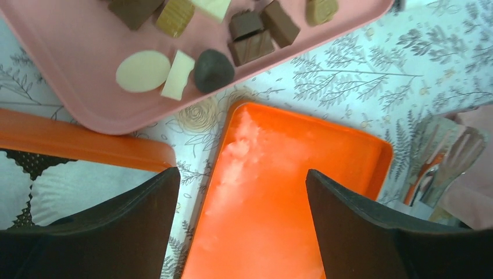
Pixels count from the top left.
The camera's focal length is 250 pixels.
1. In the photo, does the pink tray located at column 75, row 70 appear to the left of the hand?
Yes
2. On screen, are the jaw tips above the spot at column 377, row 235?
Yes
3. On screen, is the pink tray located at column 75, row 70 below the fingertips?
No
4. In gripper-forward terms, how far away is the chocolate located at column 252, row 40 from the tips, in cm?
About 11.1cm
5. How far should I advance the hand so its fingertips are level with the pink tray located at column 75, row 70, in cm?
About 7.7cm
